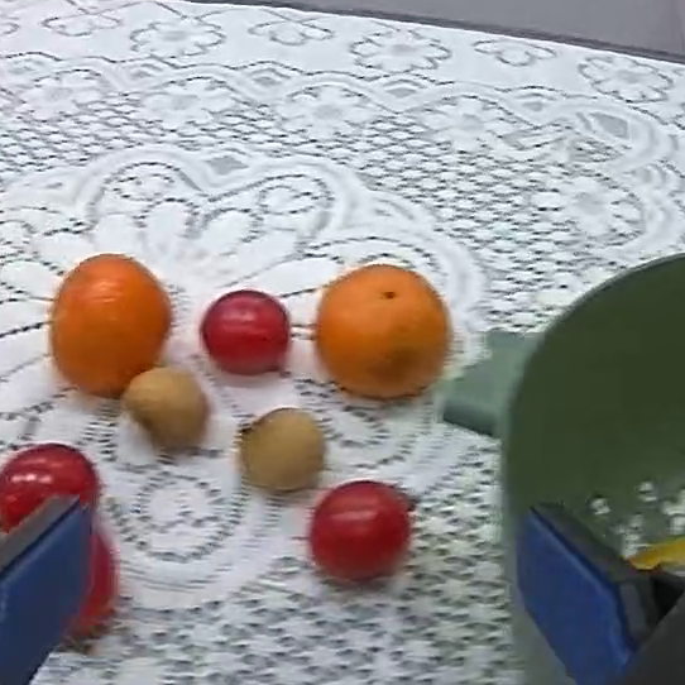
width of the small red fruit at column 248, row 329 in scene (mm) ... 32
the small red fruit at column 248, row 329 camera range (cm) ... 33.1
